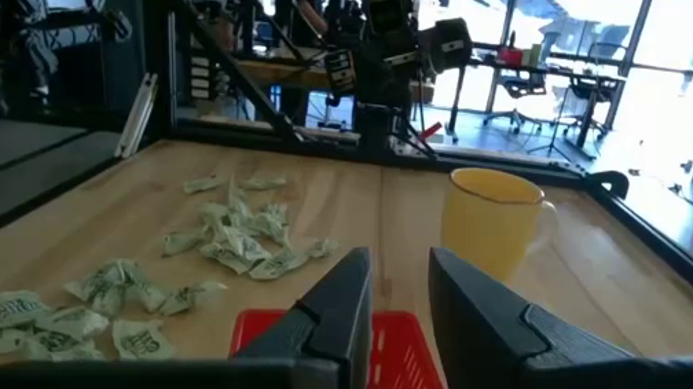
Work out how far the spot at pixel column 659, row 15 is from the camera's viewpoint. About 403.3 cm.
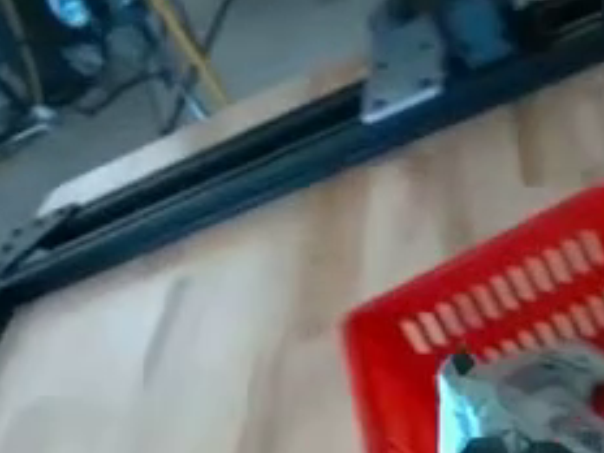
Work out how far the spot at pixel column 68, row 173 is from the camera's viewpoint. About 367.3 cm.
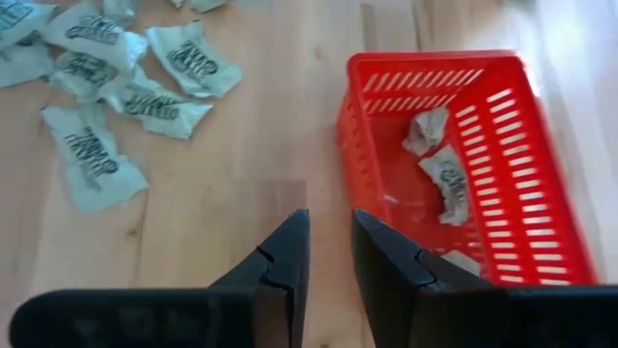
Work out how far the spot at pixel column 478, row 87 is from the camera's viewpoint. About 19.6 cm.
